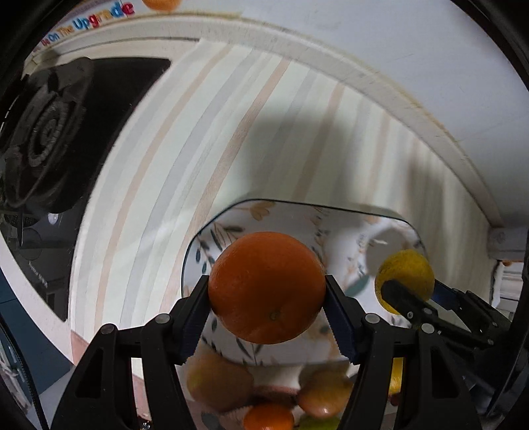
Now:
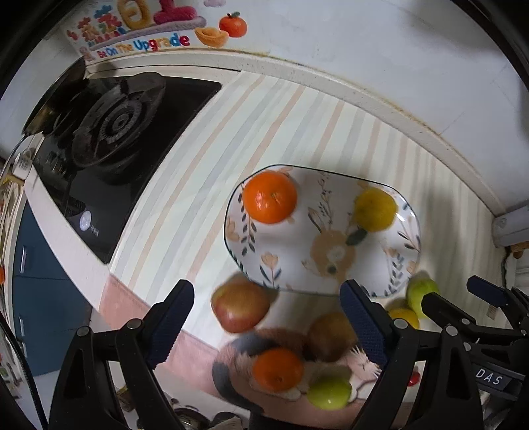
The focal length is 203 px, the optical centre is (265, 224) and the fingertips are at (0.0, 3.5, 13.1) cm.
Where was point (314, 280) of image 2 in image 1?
[304, 346]
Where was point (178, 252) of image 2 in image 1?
[134, 313]
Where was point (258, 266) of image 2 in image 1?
[234, 340]
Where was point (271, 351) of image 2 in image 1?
[260, 406]
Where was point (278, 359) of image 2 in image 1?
[267, 413]
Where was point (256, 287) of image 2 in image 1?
[234, 366]
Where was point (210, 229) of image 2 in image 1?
[166, 288]
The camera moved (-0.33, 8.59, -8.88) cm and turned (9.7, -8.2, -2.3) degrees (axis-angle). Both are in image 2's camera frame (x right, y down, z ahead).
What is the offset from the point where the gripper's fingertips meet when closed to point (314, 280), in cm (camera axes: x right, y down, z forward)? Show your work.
Same point in image 1: (304, 346)
Lens distortion: too large to triangulate
Depth by eye ≈ 23.8 cm
Right of the camera ≈ 6.0 cm
Down from the camera ≈ 6.9 cm
From the fingertips = (right, down, depth) − fingertips = (6.0, 6.9, 23.8) − (0.0, 3.5, 13.1) = (6.0, 3.4, 10.7) cm
Would the fingertips close on that exact spot? no
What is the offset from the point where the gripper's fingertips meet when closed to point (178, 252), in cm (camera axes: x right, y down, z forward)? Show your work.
Same point in image 1: (134, 313)
Lens distortion: too large to triangulate
Depth by eye ≈ 26.4 cm
Right of the camera ≈ -12.3 cm
Down from the camera ≈ 3.9 cm
From the fingertips = (right, down, depth) − fingertips = (-12.3, 3.9, 26.4) − (0.0, 3.5, 13.1) = (-12.3, 0.4, 13.3) cm
Would the fingertips close on that exact spot? no
